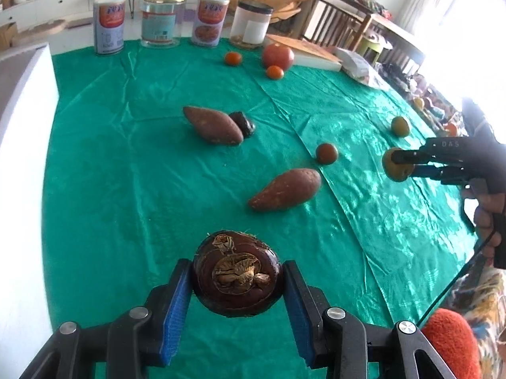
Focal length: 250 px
Dragging both straight at the camera, does the dark fruit @ column 237, row 270 reach it after the large red fruit @ column 277, row 55?
Options: no | yes
no

Cropping slivers off the image's upper edge, which object is lost sooner, the dark fruit @ column 237, row 270 or the large red fruit @ column 277, row 55?
Options: the dark fruit | the large red fruit
the large red fruit

